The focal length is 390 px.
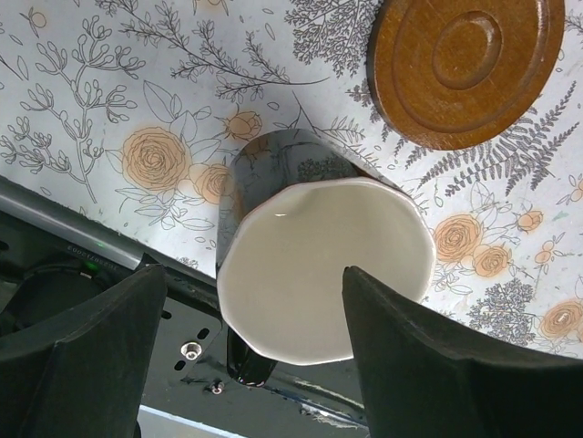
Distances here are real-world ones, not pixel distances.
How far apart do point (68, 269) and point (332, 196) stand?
0.17 meters

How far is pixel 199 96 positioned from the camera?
8.54 inches

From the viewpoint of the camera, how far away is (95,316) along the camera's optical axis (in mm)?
89

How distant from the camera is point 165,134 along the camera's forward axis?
22.2cm

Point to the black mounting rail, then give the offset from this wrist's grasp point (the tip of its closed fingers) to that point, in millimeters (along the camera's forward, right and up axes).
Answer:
[8,274], offset (84, -165, -15)

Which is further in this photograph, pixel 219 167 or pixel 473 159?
pixel 473 159

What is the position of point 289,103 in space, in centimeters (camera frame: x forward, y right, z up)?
(22.8, -0.2, 6.7)

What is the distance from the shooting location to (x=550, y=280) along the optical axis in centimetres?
33.0

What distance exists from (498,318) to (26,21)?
38.6cm

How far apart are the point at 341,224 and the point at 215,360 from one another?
0.17 metres

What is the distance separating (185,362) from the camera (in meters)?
0.29

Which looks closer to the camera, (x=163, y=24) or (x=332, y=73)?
(x=163, y=24)

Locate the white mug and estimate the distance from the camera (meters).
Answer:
[327,265], 0.196 meters

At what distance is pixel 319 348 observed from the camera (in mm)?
166

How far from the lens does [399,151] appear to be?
10.05 inches

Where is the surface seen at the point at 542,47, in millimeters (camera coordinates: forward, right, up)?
(232, 141, 96)

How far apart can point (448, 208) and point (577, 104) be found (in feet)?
0.33

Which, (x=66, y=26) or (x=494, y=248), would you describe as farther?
(x=494, y=248)

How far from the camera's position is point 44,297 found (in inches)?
8.04
